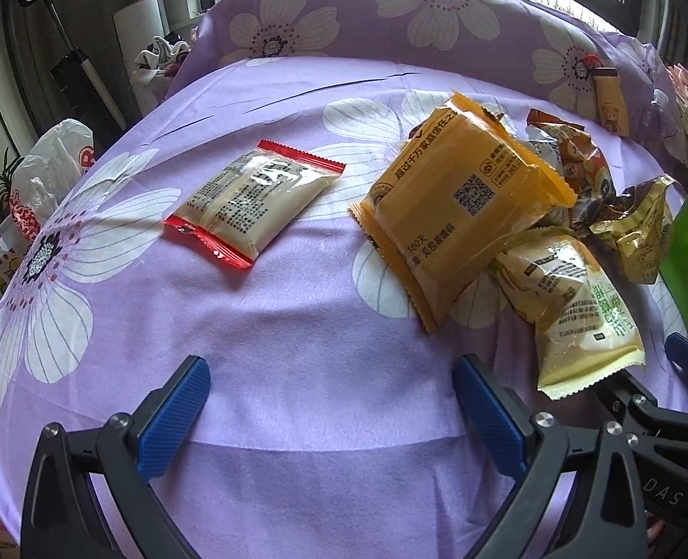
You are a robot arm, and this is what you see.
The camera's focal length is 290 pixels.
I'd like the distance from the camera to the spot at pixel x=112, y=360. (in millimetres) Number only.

99

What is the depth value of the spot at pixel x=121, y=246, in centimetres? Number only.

13.6

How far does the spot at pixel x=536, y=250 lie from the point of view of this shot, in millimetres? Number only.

115

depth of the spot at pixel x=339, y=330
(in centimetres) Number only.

11.4

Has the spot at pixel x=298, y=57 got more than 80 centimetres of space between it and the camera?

No

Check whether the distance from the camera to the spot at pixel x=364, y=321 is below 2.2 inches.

No

